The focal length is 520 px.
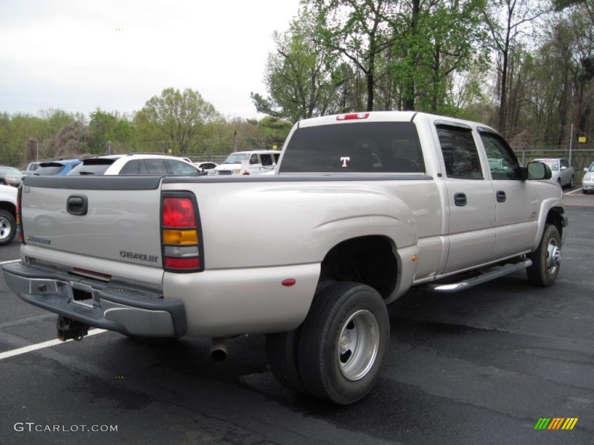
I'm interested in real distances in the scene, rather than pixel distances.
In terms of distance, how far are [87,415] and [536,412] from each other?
2.89 m

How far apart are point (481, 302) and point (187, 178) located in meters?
4.47

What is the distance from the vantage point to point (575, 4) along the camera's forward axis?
36.3 meters

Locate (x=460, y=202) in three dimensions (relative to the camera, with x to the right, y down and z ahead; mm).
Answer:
(1439, -176, 4590)

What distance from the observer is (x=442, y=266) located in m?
4.45

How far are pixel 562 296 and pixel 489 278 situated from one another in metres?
1.96

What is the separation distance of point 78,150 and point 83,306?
170 ft

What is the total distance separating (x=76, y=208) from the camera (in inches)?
130

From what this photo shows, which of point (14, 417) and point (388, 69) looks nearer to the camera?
point (14, 417)

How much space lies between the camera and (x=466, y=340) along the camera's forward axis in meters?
4.77

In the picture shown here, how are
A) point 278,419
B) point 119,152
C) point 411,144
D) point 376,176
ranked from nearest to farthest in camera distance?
1. point 278,419
2. point 376,176
3. point 411,144
4. point 119,152

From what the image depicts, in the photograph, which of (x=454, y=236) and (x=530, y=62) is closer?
(x=454, y=236)

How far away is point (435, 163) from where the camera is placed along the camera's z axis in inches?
176

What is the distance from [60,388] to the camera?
3.74 metres

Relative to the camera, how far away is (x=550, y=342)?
15.4 ft

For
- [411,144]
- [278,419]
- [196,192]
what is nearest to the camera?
[196,192]

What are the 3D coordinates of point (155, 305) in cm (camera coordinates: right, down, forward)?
(-75, 44, 274)

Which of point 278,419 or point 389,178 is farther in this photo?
point 389,178

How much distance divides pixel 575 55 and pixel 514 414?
4344 centimetres

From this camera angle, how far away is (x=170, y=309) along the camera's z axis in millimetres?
2723

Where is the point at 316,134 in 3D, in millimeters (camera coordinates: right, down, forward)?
(194, -884, 5207)

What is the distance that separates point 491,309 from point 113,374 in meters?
4.00

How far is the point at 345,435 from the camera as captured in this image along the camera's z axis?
3.07 meters
